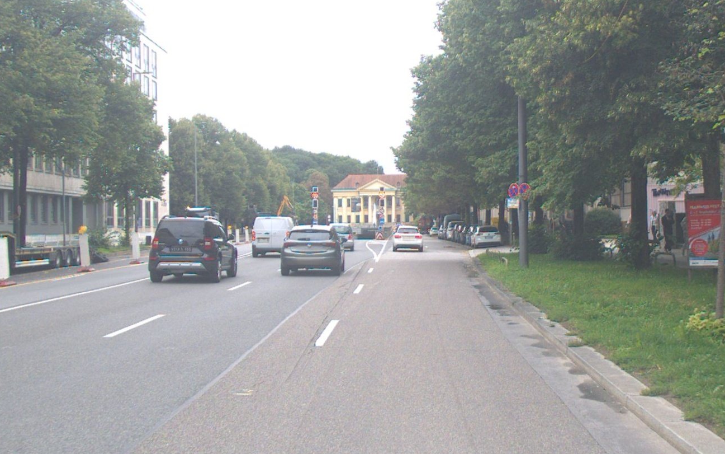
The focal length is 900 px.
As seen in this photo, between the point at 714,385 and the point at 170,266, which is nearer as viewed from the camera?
the point at 714,385

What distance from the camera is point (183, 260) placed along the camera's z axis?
22.8 meters

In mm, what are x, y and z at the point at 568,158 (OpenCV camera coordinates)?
(4482, -1411, 19364)

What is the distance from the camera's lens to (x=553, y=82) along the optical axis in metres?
15.8

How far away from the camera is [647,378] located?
27.2 feet

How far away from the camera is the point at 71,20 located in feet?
155

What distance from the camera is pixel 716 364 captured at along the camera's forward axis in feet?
27.3

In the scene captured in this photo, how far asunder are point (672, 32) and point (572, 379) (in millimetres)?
8061

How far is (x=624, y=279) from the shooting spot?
19136 mm

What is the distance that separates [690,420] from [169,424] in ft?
12.9

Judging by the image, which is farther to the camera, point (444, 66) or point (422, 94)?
point (422, 94)

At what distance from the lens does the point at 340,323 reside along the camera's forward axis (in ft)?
46.5

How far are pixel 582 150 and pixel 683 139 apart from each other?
3691 millimetres

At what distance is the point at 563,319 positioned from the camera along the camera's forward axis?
43.1ft

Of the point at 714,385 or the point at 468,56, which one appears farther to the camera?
the point at 468,56

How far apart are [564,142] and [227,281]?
33.9 feet

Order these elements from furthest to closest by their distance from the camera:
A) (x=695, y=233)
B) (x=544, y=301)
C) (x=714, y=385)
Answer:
(x=695, y=233) > (x=544, y=301) > (x=714, y=385)

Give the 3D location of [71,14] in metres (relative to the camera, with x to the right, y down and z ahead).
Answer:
(-14.01, -9.79, 44.59)

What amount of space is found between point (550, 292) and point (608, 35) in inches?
196

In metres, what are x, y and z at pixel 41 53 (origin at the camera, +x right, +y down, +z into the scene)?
(-12.69, -6.55, 36.58)

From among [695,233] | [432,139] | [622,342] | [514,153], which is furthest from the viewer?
[432,139]

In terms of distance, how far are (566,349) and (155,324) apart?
21.2 feet

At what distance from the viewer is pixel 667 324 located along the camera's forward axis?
11.2m
